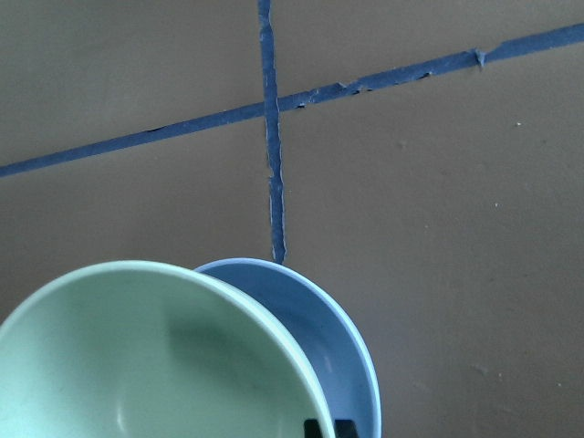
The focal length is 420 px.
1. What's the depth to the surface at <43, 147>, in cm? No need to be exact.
36
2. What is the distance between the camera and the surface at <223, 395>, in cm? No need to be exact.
19
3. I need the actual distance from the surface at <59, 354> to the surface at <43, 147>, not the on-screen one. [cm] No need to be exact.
24
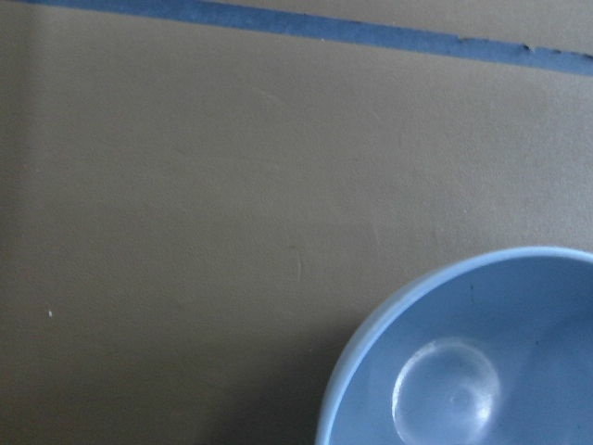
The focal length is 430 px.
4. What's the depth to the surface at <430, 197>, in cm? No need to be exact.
18
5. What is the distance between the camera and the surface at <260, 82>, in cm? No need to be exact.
18
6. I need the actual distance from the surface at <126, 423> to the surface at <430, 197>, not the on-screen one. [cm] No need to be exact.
15
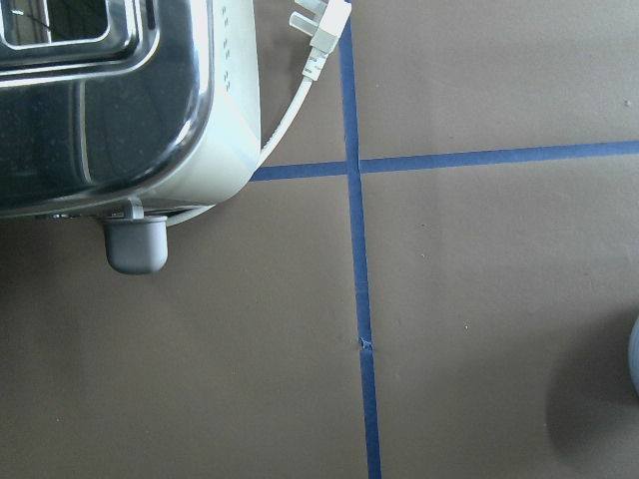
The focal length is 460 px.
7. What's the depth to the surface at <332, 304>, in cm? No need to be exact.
35
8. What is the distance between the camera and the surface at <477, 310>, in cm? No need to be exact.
35
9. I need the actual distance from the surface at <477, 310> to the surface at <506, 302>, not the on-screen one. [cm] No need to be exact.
2
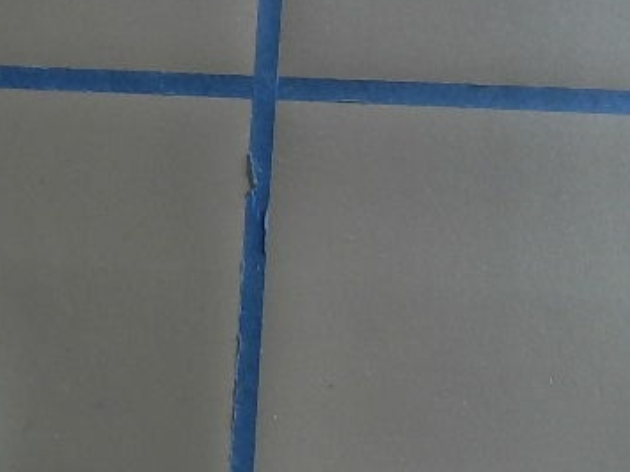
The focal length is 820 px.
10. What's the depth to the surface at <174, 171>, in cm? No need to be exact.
35
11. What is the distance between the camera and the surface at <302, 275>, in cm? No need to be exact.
35
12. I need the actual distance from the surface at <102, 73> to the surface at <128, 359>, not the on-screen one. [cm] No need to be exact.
12
